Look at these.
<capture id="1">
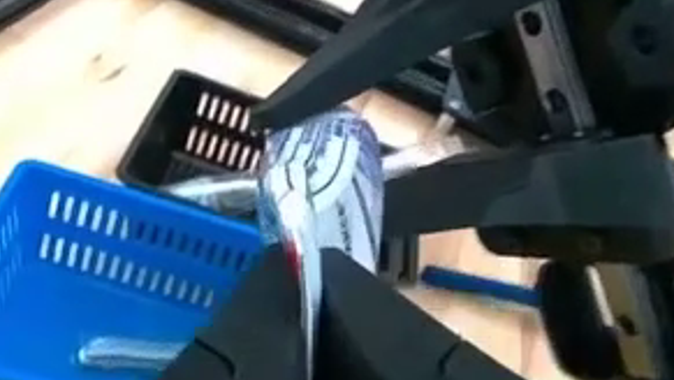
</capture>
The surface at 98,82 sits 488 millimetres from the camera.
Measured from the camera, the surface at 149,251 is 354 millimetres away.
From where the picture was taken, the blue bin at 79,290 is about 353 millimetres away.
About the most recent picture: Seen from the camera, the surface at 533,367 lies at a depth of 442 millimetres.
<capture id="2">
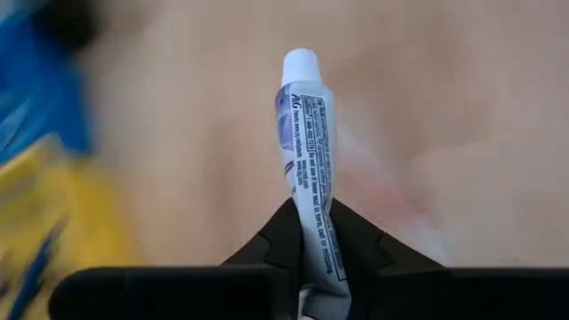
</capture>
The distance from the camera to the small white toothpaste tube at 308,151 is 89 millimetres.
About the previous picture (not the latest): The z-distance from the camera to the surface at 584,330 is 222 millimetres.
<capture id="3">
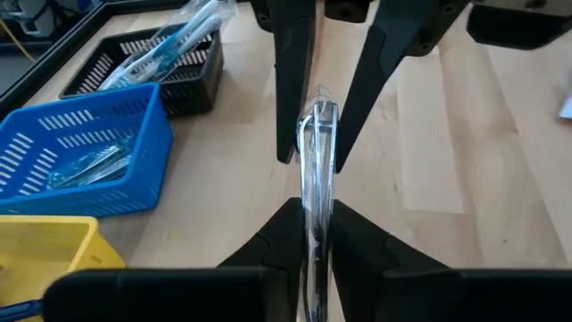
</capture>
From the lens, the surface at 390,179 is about 229 millimetres away.
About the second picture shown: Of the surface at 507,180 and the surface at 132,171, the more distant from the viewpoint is the surface at 132,171.
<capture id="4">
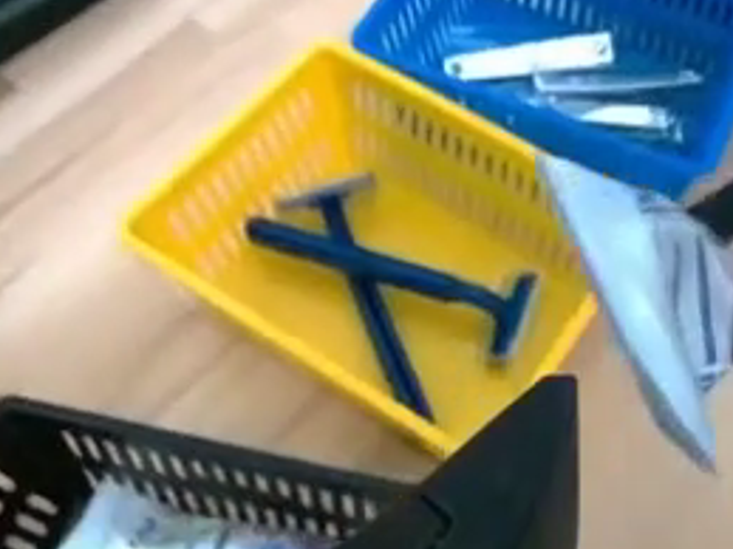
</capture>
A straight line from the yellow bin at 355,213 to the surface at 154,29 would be 144 millimetres long.
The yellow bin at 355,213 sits 393 millimetres from the camera.
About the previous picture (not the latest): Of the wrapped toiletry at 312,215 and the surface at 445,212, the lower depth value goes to the wrapped toiletry at 312,215.
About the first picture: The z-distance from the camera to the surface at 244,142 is 452 millimetres.
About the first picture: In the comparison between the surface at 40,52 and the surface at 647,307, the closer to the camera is the surface at 647,307.
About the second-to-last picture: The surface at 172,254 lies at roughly 221 millimetres from the camera.
